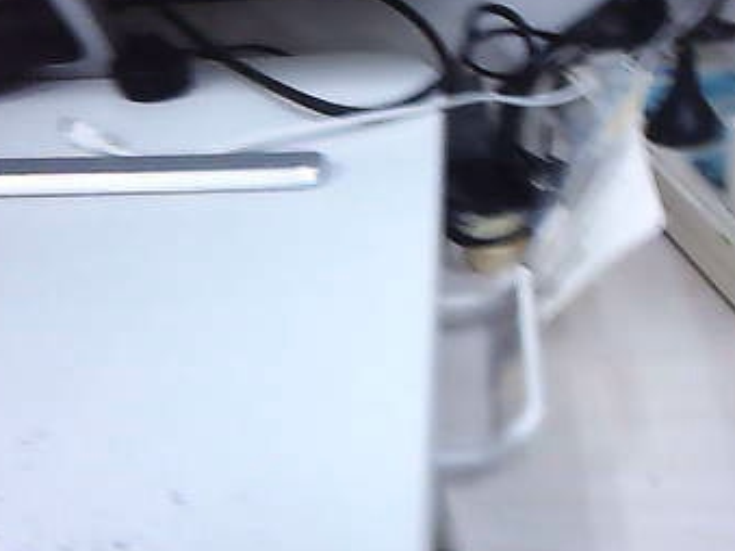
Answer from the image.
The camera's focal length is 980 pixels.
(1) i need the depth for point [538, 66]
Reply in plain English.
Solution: The distance between the camera and point [538, 66] comes out to 548 mm.
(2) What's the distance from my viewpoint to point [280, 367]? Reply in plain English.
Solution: From where the picture was taken, point [280, 367] is about 309 mm away.
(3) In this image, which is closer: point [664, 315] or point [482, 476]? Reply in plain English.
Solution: Of point [664, 315] and point [482, 476], nearest the camera position is point [482, 476].
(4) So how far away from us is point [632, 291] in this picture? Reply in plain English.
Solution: The depth of point [632, 291] is 420 mm.
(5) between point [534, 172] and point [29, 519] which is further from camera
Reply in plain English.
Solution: Between point [534, 172] and point [29, 519], the greater distance from the camera belongs to point [534, 172].
